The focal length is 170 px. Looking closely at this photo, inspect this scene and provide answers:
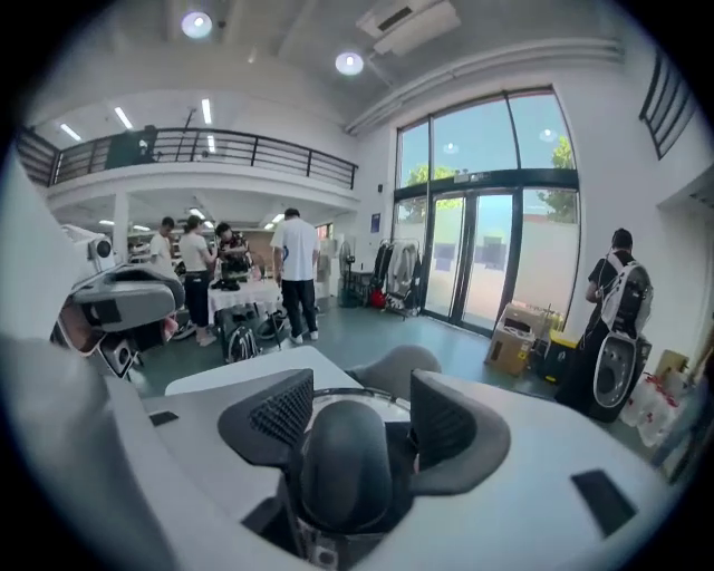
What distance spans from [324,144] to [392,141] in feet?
6.99

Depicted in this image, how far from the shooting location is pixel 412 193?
399.5 cm

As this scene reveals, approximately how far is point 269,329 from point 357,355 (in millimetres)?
1484

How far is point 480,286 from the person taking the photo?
3.01 metres

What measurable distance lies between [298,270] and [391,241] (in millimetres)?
3193

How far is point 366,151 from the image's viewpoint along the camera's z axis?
15.550ft

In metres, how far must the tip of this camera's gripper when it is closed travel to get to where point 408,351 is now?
0.91

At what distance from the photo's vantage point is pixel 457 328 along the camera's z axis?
3.38 metres

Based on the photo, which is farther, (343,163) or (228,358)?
(343,163)

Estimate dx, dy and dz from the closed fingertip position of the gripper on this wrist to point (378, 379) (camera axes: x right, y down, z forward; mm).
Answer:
(124, 482, 811)

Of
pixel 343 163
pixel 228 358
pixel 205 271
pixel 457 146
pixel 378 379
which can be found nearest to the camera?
pixel 378 379

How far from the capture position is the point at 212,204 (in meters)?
4.17

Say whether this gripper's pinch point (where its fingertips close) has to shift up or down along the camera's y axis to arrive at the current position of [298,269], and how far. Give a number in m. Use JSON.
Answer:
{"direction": "up", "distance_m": 0.321}

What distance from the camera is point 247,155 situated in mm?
3186

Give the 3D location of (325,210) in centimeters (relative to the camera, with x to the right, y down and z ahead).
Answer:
(-135.1, -316.7, 636.7)

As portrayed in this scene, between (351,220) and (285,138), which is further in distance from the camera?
(351,220)

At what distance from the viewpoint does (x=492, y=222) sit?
2.67 metres

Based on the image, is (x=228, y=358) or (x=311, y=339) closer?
(x=228, y=358)

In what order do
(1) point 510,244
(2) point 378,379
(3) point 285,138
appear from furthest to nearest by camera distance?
1. (3) point 285,138
2. (1) point 510,244
3. (2) point 378,379

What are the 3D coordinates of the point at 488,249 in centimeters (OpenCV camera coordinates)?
(255.4, -78.1, 281.3)

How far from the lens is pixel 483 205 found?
9.003ft

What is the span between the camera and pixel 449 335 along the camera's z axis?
3.10m

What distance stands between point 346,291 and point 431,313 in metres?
2.48

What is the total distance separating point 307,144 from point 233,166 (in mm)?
2336

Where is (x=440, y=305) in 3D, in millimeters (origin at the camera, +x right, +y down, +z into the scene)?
(1937, 389, 3781)

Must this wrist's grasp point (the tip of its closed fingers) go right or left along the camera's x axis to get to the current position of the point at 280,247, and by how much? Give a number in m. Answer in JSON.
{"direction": "left", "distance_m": 1.057}

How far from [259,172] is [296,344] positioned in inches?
160.27
